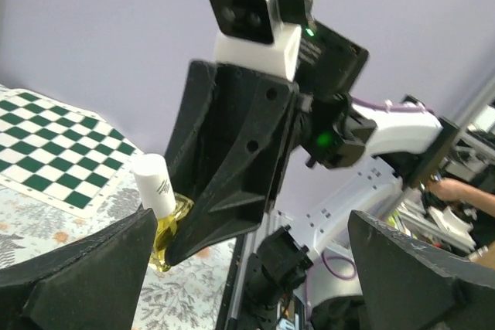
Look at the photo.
### Relative to the gripper's fingertips, what are the x, y and z of the bottle? Camera axes x right, y down, z forward; units cm.
[-4.0, -0.3, 2.2]

